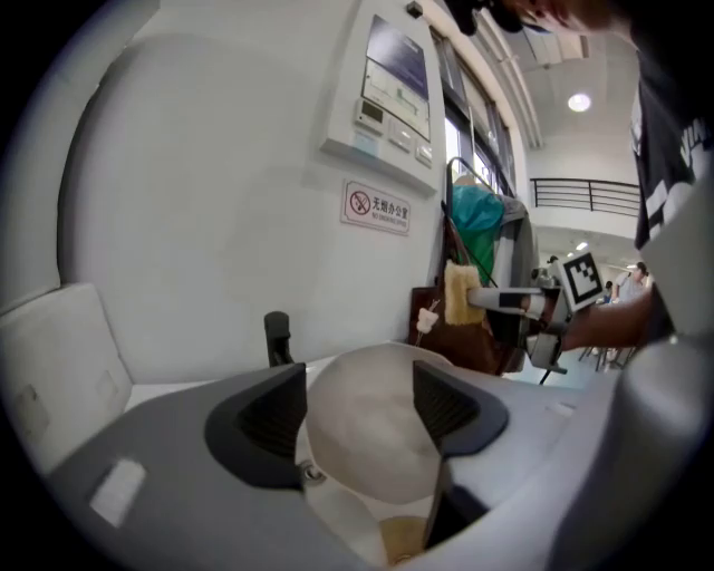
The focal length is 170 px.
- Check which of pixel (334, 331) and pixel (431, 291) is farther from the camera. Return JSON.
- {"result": "pixel (431, 291)"}
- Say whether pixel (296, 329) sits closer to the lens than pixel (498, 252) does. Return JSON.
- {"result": true}
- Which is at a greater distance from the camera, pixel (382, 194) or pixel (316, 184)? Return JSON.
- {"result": "pixel (382, 194)"}
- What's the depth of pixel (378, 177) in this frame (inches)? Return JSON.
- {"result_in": 17.3}
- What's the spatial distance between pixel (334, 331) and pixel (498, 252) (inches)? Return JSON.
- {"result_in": 26.7}
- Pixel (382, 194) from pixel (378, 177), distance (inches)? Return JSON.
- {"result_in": 2.0}
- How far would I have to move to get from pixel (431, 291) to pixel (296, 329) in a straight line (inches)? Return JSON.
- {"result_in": 18.0}
